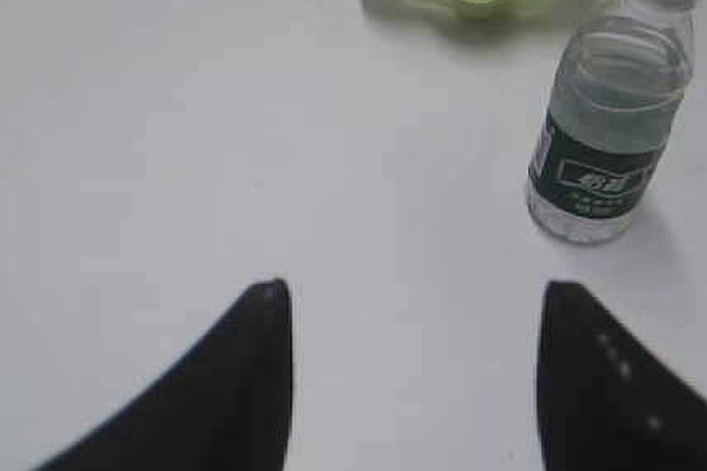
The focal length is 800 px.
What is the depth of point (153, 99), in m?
0.493
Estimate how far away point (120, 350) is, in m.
0.380
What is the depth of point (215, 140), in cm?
47.2
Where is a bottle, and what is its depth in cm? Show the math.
Position in the image: (627, 66)
Opposite edges: (561, 62), (676, 106)
Size in the image = √((676 - 561)² + (106 - 62)²) = 123 px
Physical size ≈ 5.3 cm
Distance from the camera = focal length × physical size / size in the image = 800 × 5.3 / 123 = 34.5 cm
